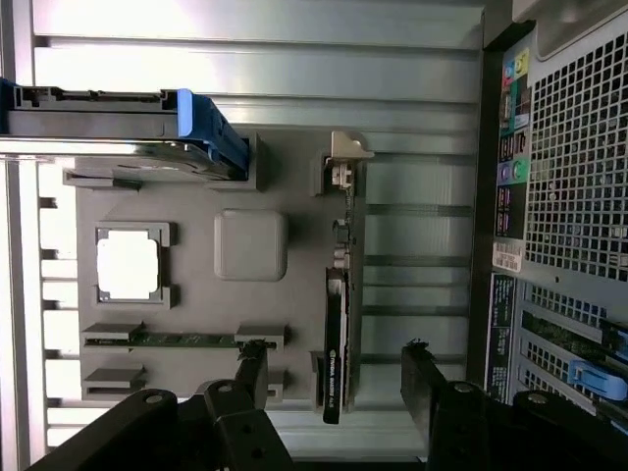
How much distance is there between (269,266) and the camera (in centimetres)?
15.4

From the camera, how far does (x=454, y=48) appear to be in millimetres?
286

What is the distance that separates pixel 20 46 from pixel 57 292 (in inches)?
7.39

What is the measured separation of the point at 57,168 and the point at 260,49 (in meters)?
0.180

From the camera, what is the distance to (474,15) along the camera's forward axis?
28.3cm

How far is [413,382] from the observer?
127mm

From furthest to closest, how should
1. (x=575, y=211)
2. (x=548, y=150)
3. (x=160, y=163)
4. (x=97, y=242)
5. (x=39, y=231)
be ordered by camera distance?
(x=39, y=231), (x=97, y=242), (x=548, y=150), (x=575, y=211), (x=160, y=163)

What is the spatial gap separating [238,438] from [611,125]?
0.206m

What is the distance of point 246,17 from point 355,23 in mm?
81

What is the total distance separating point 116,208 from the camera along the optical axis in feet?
0.941

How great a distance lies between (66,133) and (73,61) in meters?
0.198

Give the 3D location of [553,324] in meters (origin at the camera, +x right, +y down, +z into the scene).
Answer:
(0.149, 0.052, 0.236)

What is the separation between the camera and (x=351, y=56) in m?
0.287

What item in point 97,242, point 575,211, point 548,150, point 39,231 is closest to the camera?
point 575,211

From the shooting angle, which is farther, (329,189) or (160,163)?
(329,189)

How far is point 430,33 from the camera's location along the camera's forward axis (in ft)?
0.935

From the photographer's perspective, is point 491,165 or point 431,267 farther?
point 431,267

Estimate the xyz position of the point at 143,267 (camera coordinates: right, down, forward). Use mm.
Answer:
(-121, 19, 276)

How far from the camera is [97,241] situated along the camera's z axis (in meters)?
0.277

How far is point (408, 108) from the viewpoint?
11.42 inches

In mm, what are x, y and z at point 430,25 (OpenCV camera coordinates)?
(87, -160, 285)

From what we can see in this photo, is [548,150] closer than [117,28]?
Yes

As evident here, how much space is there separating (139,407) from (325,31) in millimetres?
280
